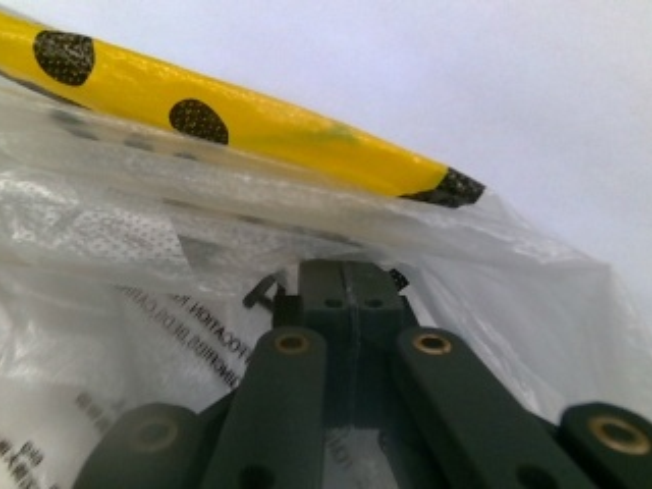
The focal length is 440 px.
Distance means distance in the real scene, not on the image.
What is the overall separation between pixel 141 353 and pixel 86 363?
1.1 centimetres

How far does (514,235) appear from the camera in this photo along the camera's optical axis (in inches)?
3.86

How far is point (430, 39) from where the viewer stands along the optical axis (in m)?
0.151

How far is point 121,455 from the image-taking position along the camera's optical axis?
0.050 m

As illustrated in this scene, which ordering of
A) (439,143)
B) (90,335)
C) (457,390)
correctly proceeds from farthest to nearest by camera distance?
(439,143), (90,335), (457,390)

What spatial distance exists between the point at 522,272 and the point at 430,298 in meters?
0.020

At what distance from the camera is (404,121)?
138 mm

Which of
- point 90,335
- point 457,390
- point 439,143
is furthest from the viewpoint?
point 439,143

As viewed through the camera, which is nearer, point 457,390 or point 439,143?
point 457,390

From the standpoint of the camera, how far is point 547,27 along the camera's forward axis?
0.496 ft

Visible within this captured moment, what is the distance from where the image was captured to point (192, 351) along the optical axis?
8.9 cm

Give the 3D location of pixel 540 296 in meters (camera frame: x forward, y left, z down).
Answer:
(0.098, -0.046, 0.011)

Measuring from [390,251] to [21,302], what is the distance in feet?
0.267

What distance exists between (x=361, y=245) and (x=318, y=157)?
0.023 m

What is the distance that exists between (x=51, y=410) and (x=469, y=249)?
0.104 m

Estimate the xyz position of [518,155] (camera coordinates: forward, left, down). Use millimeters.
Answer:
(131, -55, -26)

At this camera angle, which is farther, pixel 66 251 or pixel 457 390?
pixel 66 251

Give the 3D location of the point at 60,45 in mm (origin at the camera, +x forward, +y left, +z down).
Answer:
(119, 75, -56)

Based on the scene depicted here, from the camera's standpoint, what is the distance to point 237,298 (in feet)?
0.305

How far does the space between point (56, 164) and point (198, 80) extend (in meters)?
0.044

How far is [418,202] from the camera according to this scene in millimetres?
102

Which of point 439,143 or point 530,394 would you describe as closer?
point 530,394

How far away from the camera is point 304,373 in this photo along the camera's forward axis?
0.210 feet
